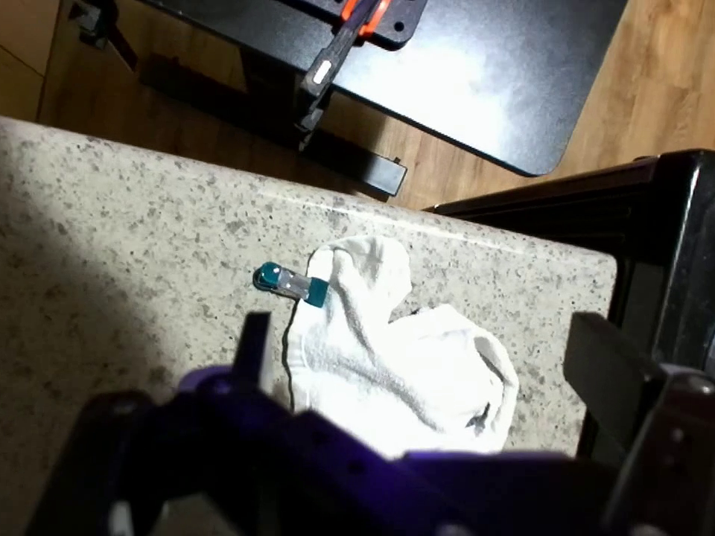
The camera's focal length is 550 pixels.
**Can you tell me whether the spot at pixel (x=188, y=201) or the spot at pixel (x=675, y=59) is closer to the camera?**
spot at pixel (x=188, y=201)

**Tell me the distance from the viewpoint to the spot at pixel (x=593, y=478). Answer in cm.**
9.4

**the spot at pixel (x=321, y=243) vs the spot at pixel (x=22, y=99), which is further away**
spot at pixel (x=22, y=99)

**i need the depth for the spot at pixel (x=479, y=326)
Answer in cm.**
44.9

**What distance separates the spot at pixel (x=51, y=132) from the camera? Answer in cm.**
38.9

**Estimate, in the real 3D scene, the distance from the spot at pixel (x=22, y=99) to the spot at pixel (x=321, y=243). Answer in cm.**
95.5

